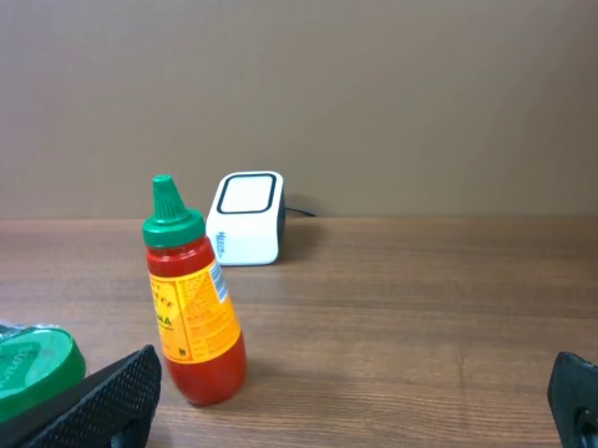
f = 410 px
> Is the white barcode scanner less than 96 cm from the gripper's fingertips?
Yes
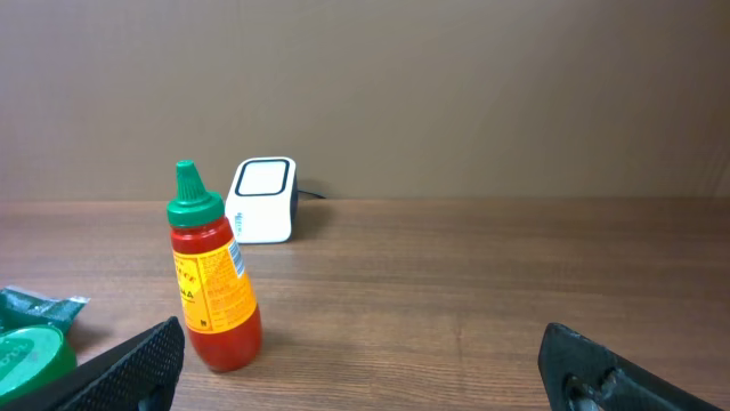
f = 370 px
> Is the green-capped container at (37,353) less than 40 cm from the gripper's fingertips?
Yes
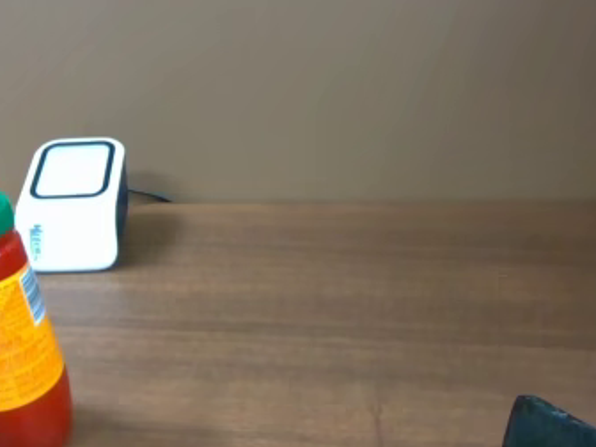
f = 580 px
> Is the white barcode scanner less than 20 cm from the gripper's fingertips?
No
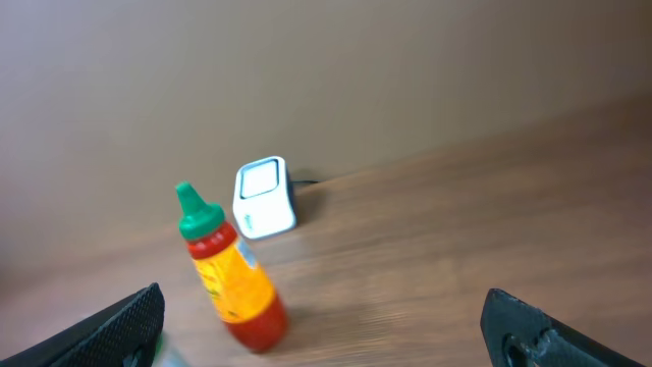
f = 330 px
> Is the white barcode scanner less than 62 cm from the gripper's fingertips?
Yes
